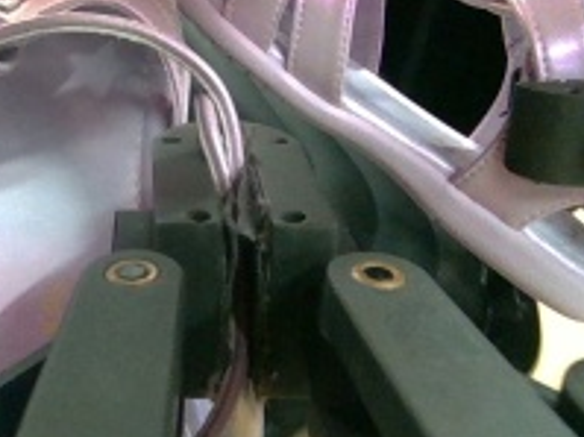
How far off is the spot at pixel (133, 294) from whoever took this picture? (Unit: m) around 0.073 metres
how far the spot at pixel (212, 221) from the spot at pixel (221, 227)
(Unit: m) around 0.003 metres
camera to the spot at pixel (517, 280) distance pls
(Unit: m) around 0.186 metres
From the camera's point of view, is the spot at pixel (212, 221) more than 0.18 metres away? no
